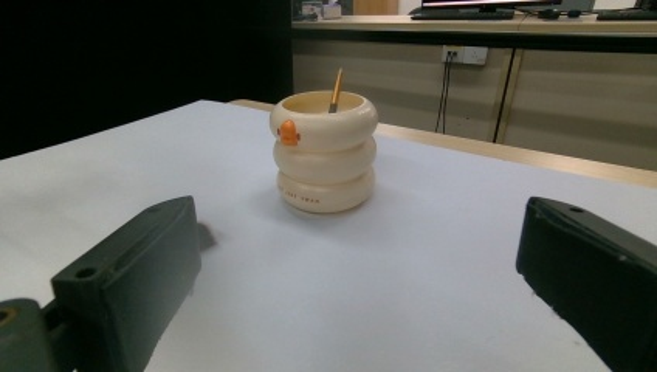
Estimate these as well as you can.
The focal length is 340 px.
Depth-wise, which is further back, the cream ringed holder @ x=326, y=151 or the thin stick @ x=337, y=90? the thin stick
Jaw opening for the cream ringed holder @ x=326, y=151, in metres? roughly 0.097 metres
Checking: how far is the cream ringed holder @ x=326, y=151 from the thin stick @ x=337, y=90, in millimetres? roughly 86 millimetres
